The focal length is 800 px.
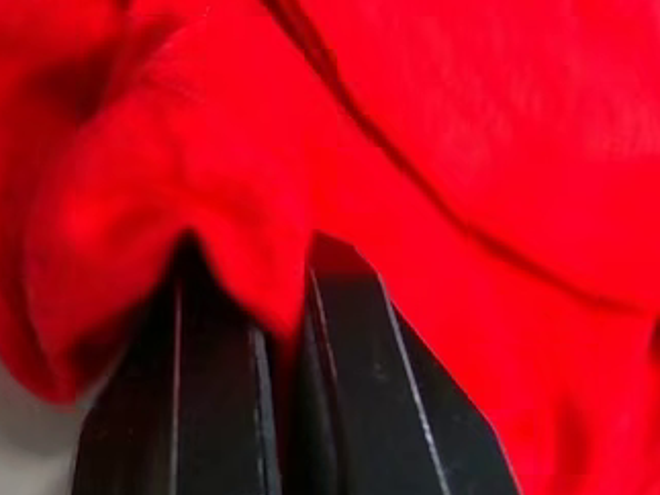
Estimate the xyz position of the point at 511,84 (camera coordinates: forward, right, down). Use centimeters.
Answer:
(12.9, 2.8, -2.5)

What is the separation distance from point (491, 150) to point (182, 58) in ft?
0.174

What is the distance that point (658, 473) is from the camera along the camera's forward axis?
0.135m

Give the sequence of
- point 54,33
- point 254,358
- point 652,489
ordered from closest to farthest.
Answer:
point 254,358 → point 54,33 → point 652,489

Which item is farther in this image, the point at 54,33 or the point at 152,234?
the point at 54,33

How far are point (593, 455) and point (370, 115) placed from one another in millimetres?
61

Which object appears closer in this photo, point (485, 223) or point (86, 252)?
point (86, 252)

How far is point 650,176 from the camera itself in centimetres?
14.9

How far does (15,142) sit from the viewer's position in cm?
8.7

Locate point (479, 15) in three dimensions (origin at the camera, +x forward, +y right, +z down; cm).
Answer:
(12.7, 2.2, -3.6)

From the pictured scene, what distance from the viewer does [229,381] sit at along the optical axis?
64 mm

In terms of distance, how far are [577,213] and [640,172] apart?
0.069ft

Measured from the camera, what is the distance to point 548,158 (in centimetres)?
13.3

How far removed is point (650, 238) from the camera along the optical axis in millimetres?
143

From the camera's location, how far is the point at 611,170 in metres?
0.143

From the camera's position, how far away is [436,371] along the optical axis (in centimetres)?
6.9

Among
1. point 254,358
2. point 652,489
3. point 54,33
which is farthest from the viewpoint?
point 652,489

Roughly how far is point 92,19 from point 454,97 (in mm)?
54

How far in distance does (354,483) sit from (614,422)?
8.2 cm

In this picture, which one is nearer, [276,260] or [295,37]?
[276,260]

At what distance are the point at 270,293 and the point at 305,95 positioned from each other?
50 mm

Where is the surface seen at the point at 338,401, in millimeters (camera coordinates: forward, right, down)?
(65, 1, 12)

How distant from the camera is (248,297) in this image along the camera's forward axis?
2.65 inches
